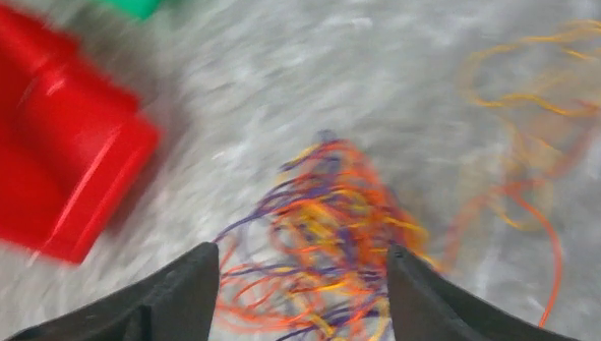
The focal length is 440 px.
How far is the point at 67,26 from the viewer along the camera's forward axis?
389 millimetres

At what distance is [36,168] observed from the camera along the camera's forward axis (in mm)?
372

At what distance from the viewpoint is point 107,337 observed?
0.072 metres

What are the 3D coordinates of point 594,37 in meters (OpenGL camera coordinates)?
(0.153, 0.069, -0.226)

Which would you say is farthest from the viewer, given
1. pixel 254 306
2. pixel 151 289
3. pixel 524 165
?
pixel 254 306

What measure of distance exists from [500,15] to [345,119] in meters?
0.105

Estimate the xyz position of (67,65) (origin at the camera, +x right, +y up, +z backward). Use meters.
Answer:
(-0.144, 0.065, -0.282)

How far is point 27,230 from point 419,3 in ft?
0.975

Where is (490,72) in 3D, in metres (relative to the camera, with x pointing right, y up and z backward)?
(0.106, 0.054, -0.244)

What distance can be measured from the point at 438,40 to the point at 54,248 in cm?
28.6

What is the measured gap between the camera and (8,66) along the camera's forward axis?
0.372 m

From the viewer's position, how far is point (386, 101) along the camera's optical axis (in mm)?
267

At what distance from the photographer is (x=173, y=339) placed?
3.88 inches

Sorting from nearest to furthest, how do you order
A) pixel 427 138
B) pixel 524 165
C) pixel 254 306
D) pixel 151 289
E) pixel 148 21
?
pixel 151 289 → pixel 524 165 → pixel 427 138 → pixel 254 306 → pixel 148 21

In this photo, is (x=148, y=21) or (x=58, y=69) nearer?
(x=58, y=69)

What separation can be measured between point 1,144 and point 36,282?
0.389 feet

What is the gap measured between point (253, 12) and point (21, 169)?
0.225 m

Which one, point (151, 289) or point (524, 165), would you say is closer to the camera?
point (151, 289)

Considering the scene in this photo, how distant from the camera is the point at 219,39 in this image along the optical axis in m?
0.322

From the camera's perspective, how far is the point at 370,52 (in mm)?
275

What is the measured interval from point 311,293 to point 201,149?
5.05 inches

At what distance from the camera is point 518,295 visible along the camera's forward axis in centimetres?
22.5

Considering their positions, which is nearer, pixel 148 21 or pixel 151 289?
pixel 151 289
